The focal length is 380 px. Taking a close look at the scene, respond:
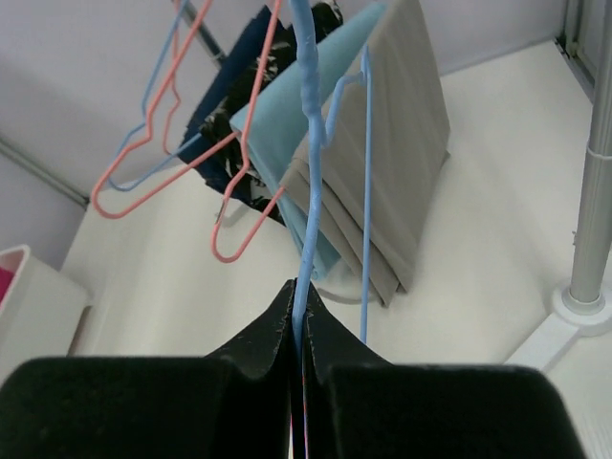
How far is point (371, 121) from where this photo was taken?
38.3 cm

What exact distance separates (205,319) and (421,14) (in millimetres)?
534

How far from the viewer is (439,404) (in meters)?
0.032

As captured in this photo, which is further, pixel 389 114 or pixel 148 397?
pixel 389 114

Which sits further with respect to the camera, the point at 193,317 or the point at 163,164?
the point at 163,164

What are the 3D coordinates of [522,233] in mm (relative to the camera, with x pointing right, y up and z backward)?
(280, -1, -480)

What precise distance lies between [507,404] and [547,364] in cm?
43.4

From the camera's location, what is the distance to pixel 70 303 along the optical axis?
72.2 cm

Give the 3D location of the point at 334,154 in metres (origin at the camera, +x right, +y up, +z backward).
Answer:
(0.026, 0.072, -0.346)

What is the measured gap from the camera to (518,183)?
1.708 feet

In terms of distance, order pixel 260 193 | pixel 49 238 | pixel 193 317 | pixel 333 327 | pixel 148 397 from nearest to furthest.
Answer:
pixel 148 397 < pixel 333 327 < pixel 260 193 < pixel 193 317 < pixel 49 238

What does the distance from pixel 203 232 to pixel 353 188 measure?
0.449 m

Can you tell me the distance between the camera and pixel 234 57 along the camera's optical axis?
0.507 meters

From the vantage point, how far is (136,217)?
34.40 inches

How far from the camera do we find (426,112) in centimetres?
48.5

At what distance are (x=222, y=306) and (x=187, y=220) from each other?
244 mm

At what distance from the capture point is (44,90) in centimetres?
77.2

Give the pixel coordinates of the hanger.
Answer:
(314,177)
